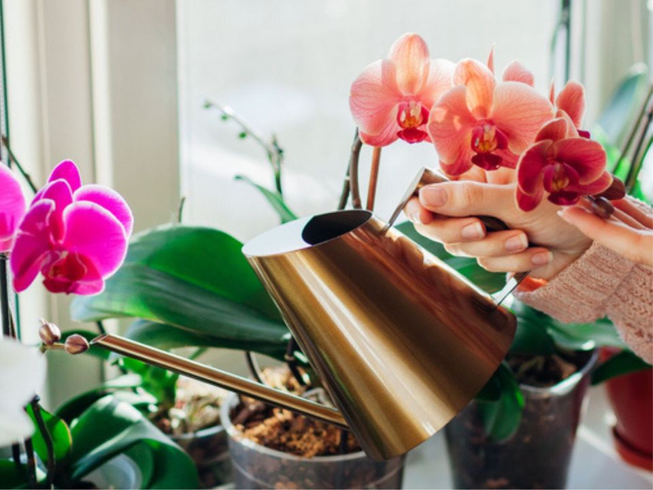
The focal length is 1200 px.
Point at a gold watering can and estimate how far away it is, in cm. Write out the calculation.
Pixel: (366, 327)
Opposite edges: (92, 341), (506, 351)
Apparent span = √((506 − 92)² + (351 − 341)²) = 414 px
Physical span ≈ 22.9 cm
Depth = focal length × physical span / apparent span = 1200 × 22.9 / 414 = 66.4 cm
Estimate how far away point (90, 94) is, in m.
1.008
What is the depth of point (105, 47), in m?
0.978
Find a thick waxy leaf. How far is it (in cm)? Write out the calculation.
Pixel: (189, 288)
Opposite edges: (76, 298), (274, 305)
Apparent span = √((274 − 76)² + (305 − 298)²) = 198 px
Physical span ≈ 14.5 cm
Depth = focal length × physical span / apparent span = 1200 × 14.5 / 198 = 87.9 cm
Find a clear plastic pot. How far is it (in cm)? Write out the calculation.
Pixel: (527, 444)
Opposite edges: (454, 478), (596, 358)
Apparent span = √((596 − 454)² + (478 − 358)²) = 186 px
Physical span ≈ 15.4 cm
Depth = focal length × physical span / apparent span = 1200 × 15.4 / 186 = 99.4 cm
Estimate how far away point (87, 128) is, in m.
1.013
